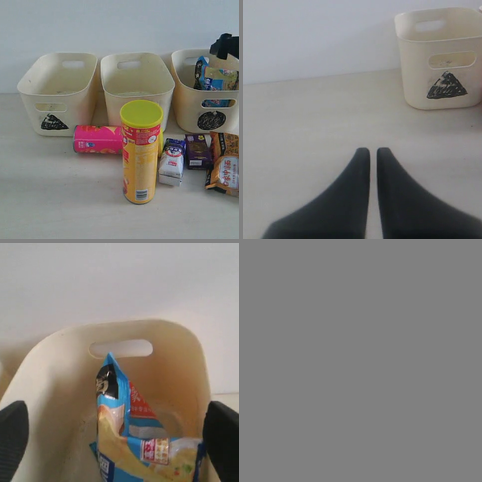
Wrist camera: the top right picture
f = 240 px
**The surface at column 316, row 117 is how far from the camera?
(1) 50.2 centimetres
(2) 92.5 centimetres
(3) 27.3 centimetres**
1

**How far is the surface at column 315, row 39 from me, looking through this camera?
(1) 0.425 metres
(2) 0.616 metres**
2

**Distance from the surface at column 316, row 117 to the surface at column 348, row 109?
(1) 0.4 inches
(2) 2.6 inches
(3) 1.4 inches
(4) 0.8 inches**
2

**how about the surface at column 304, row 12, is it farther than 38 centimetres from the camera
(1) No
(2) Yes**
2

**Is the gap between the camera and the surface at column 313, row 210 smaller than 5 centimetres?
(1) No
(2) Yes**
1

